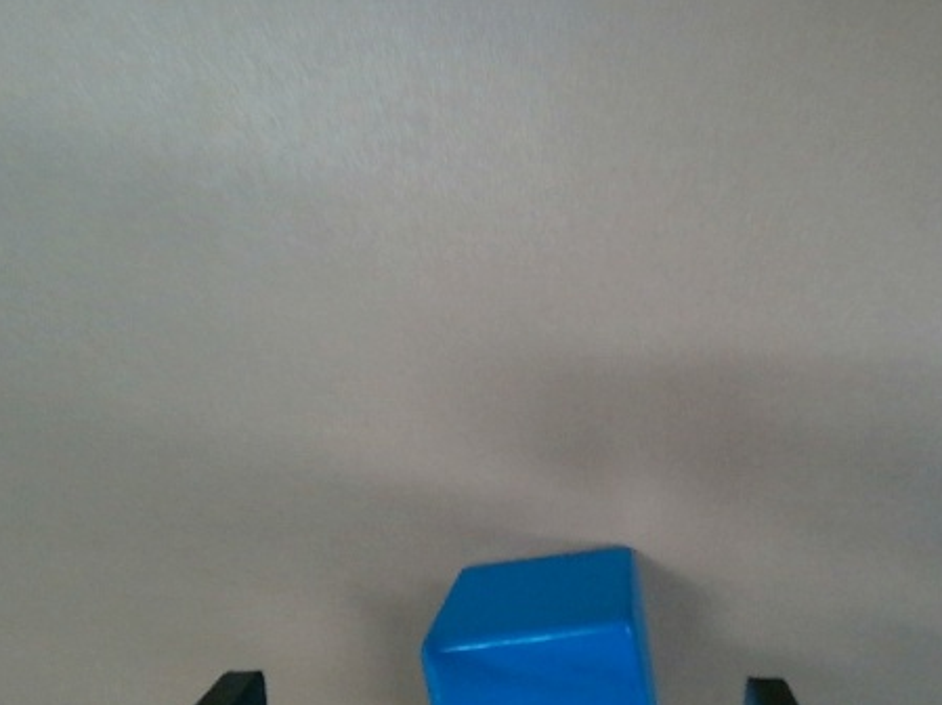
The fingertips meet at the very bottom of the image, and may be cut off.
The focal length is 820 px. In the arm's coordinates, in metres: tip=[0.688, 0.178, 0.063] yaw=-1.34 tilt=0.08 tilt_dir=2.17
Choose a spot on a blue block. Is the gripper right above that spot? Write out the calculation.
Blue block: pixel (536, 661)
Going straight down, the gripper lands at: (523, 661)
Offset right in the image ≈ 0.003 m
Offset up in the image ≈ 0.000 m
Image right, in the arm's axes = (cos(yaw), sin(yaw)) = (cos(-1.34), sin(-1.34)) = (0.229, -0.973)
Image up, in the arm's axes = (-sin(yaw), cos(yaw)) = (0.973, 0.229)
Move = offset right × image right + offset up × image up = 0.003 × (0.229, -0.973) + 0.000 × (0.973, 0.229) = (0.001, -0.003) m
New position = tip + move = (0.688, 0.178) + (0.001, -0.003) = (0.689, 0.175) m
Distance to move = √(0.001² + (-0.003)²) = 0.003 m
Lined up (within 0.02 m)? 0.003 < 0.02, so yes
